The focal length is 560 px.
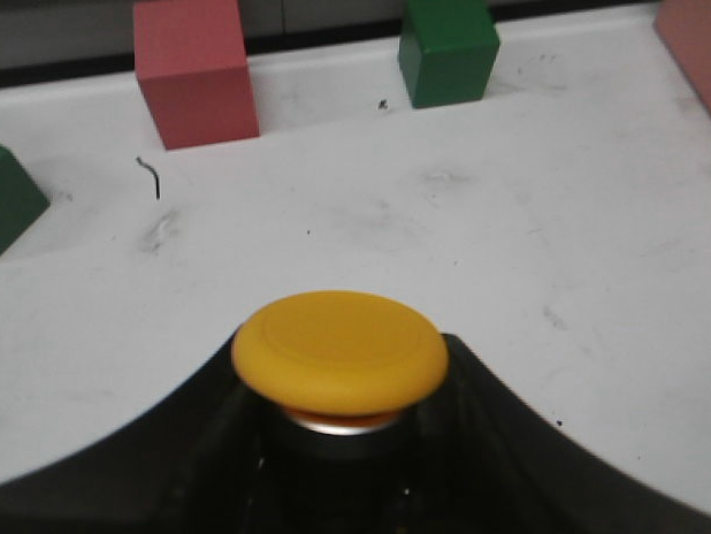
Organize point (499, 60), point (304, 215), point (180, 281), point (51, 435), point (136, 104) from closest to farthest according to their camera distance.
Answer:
point (51, 435) → point (180, 281) → point (304, 215) → point (136, 104) → point (499, 60)

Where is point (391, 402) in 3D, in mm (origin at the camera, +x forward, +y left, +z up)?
(92, -6, -22)

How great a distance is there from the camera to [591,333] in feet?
1.000

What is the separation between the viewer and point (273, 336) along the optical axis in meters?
0.102

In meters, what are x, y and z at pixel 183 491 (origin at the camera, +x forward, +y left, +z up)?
(0.064, 0.019, -0.025)

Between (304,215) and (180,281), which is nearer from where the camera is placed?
(180,281)

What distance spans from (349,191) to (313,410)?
26.2cm

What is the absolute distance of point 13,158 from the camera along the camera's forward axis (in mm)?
293

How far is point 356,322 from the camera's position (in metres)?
0.106

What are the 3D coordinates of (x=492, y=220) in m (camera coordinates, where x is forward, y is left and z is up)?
(0.336, -0.082, 0.028)

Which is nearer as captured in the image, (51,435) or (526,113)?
(51,435)

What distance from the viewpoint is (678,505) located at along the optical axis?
6.7 centimetres

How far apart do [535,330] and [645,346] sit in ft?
0.188

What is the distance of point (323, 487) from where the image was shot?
94 millimetres

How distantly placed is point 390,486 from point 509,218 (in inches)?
10.40

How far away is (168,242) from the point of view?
0.323 metres

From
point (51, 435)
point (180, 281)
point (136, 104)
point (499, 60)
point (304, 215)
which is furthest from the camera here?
point (499, 60)

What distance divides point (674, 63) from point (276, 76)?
281mm

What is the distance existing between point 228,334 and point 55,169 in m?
0.157

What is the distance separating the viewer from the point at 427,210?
1.110 feet

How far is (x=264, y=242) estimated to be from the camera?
0.325 m
